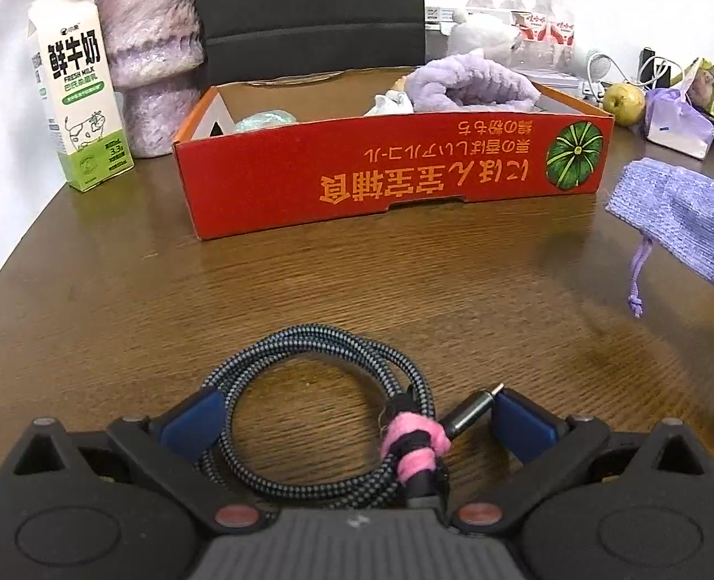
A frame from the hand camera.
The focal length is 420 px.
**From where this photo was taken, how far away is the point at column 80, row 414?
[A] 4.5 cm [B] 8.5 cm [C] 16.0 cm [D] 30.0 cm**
C

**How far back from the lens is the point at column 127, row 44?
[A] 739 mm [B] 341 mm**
B

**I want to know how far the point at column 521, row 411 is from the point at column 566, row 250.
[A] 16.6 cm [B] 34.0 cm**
A

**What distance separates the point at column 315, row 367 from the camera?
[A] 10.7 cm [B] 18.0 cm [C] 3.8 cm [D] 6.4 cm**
B

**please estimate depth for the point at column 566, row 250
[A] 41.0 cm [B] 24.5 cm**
B

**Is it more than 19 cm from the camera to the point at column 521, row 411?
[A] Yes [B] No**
B

